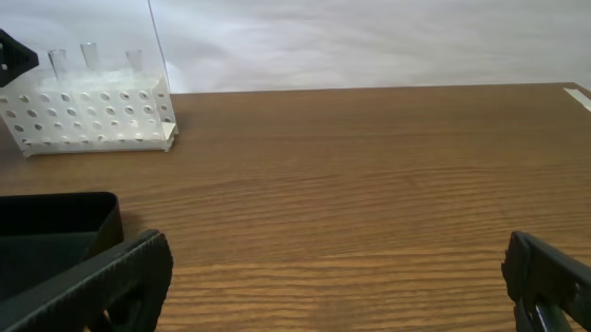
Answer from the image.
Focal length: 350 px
[request] camera to the rack @ (91, 116) distance pls
(in centimetres) Leave out the unit.
[reply] 41.3
[request] how far sideways is the rack @ (91, 116) from the tool tip
(in centimetres)
[reply] 31.7 left
